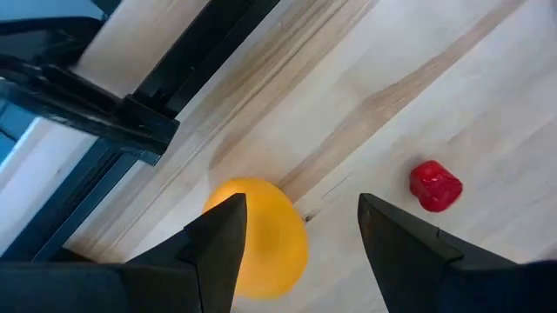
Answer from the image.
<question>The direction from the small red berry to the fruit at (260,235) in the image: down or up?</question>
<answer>Down.</answer>
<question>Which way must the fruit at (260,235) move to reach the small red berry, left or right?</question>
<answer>Right.</answer>
